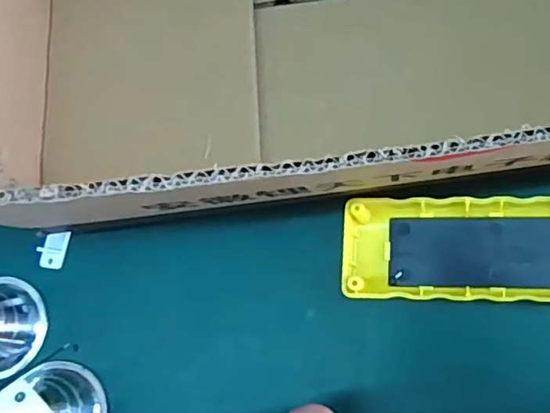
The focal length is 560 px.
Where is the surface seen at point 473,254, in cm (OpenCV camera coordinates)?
(8.6, 2.1, 22.7)

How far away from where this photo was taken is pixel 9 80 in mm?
263

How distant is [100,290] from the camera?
0.902ft

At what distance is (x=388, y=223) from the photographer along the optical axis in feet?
0.797

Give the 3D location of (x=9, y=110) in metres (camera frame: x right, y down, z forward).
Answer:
(-0.107, -0.040, 0.260)

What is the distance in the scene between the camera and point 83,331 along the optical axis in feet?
0.893

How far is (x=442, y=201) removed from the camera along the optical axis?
22.5 centimetres

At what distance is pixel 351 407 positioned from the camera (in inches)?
9.30

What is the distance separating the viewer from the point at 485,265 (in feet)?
0.736

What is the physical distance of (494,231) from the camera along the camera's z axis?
226 mm

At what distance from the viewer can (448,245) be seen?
0.760 feet

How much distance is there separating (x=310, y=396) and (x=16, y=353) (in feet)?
0.428

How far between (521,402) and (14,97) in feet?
0.825

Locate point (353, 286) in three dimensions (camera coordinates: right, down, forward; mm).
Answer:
(34, 33, 225)

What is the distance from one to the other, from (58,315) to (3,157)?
0.074 metres

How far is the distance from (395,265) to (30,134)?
6.70 inches

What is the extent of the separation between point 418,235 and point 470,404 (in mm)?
75
